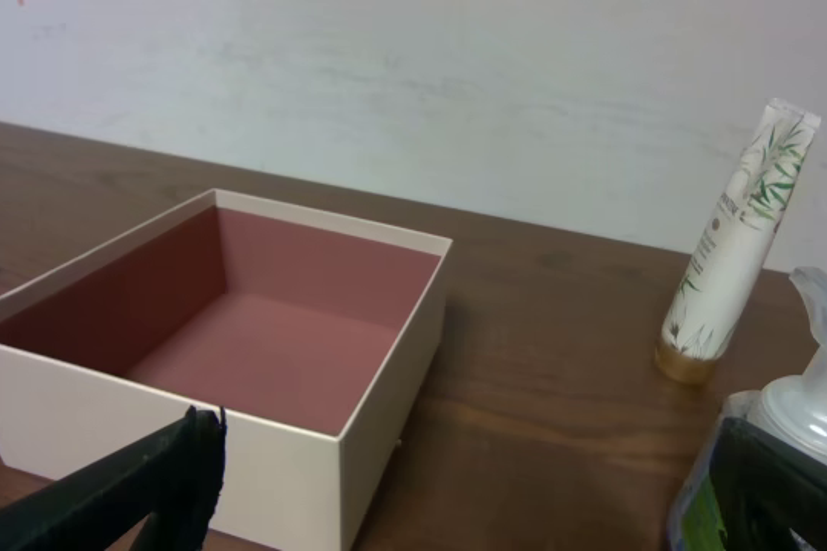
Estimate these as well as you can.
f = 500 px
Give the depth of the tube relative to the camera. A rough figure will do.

Approximately 335 millimeters

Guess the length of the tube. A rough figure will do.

Approximately 205 millimeters

